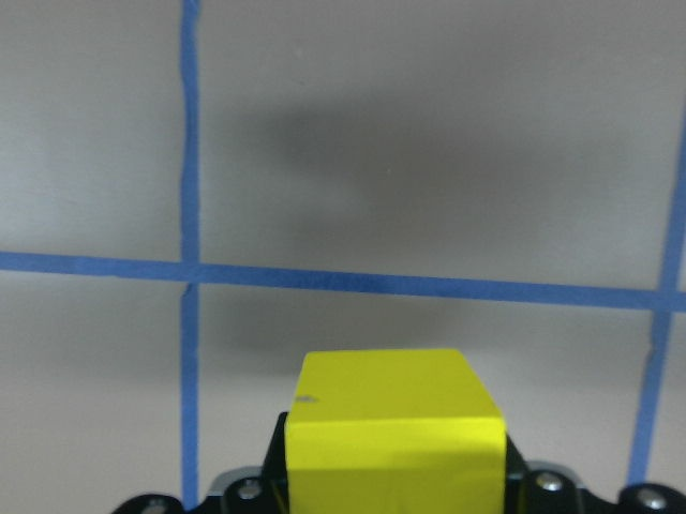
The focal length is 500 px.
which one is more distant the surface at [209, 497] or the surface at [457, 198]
the surface at [457, 198]
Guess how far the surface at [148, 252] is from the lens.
10.1 inches
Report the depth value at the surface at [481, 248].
9.7 inches
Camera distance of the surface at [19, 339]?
10.6 inches
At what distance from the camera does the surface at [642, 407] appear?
9.9 inches
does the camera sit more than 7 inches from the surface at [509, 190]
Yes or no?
yes
